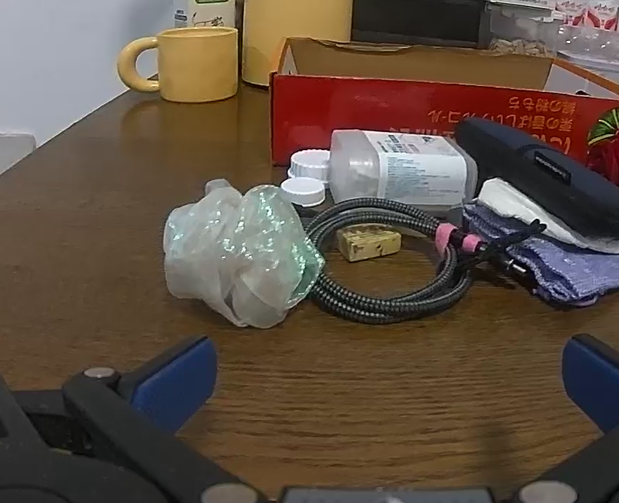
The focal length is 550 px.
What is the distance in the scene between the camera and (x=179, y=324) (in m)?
0.243

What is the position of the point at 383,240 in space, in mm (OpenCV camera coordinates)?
(39, -6, 289)

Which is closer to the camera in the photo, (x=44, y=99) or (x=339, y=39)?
(x=339, y=39)

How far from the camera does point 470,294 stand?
263mm

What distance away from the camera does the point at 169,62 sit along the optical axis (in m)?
0.567

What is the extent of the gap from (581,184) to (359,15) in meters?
0.555

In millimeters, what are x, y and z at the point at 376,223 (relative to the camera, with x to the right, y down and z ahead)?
(36, -15, 295)

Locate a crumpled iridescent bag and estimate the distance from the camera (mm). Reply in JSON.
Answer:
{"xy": [238, 254], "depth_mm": 220}

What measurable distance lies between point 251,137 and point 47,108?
27.19 inches

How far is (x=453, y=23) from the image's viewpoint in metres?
0.713

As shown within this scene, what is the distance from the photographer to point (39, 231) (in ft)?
1.027

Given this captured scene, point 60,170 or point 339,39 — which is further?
point 339,39

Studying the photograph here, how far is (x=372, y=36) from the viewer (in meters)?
0.740

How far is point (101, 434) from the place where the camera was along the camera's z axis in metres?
0.081

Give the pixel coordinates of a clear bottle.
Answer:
(394, 173)

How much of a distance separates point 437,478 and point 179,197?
0.257 meters

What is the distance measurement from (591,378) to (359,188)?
211 mm

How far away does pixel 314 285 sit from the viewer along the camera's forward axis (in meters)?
0.245

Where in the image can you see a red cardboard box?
(453,115)

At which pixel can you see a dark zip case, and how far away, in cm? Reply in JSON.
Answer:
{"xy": [547, 173], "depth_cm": 28.4}

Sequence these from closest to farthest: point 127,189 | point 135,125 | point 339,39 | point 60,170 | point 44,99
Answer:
point 127,189 < point 60,170 < point 135,125 < point 339,39 < point 44,99

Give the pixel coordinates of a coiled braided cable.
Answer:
(394, 275)
